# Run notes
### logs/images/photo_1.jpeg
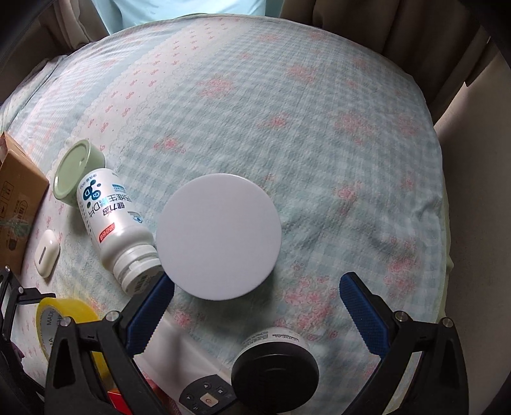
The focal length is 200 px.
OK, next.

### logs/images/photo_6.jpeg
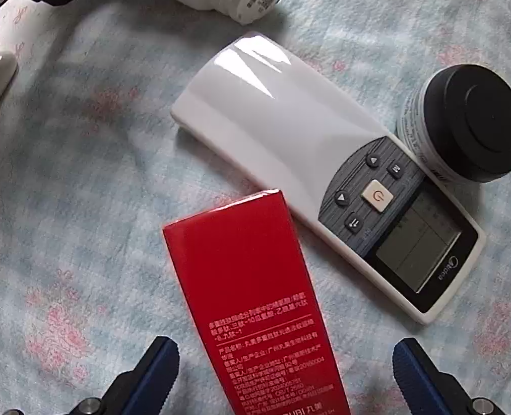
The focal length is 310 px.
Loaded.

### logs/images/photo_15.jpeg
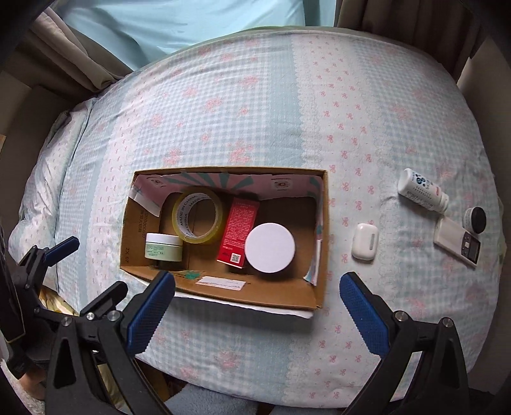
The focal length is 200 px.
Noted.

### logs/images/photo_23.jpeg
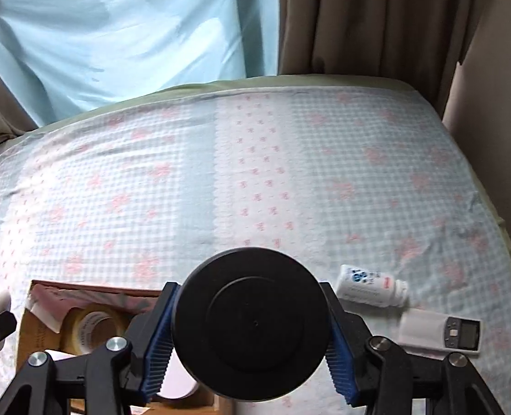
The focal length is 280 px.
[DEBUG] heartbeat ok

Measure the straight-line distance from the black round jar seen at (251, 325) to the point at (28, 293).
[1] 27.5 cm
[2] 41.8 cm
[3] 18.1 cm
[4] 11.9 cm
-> [2]
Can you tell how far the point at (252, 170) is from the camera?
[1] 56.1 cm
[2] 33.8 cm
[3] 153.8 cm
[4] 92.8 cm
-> [1]
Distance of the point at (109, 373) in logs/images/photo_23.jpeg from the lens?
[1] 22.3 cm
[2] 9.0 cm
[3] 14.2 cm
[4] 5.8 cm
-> [4]
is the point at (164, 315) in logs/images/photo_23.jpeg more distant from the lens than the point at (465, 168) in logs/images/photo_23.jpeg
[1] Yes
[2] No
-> [2]
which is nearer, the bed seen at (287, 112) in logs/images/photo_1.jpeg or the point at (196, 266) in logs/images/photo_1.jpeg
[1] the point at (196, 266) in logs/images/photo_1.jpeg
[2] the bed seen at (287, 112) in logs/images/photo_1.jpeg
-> [1]
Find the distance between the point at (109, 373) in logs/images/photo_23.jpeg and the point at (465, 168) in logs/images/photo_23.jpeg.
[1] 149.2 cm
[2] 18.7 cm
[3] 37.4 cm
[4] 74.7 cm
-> [4]
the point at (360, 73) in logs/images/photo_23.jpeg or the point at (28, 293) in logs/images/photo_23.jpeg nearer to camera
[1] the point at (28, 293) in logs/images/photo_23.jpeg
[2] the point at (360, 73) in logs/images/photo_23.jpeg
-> [1]
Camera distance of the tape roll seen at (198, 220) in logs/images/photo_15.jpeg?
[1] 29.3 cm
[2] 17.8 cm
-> [1]
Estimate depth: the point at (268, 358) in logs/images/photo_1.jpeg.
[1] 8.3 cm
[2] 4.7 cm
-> [1]
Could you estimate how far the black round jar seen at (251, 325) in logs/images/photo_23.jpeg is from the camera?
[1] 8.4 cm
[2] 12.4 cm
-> [1]
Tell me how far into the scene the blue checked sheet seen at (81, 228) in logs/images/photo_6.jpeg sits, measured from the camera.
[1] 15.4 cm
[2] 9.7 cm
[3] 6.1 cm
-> [1]
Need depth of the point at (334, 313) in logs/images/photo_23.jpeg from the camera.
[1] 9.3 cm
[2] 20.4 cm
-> [1]
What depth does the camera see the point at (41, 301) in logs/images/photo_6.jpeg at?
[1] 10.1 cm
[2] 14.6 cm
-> [2]
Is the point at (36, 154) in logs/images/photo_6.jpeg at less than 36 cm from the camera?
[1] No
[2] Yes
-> [2]
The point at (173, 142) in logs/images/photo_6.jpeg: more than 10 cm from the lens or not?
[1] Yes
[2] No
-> [1]
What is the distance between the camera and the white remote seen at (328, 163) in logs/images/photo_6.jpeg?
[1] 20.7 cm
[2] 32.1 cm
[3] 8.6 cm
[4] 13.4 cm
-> [4]
